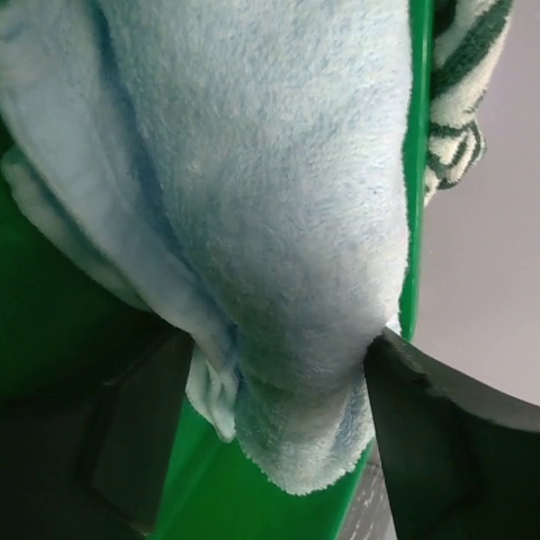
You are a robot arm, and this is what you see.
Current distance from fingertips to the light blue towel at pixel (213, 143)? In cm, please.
Around 7.9 centimeters to the light blue towel.
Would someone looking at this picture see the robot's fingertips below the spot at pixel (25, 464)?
No.
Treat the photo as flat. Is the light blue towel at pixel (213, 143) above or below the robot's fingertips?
In the photo, the light blue towel at pixel (213, 143) is above the robot's fingertips.
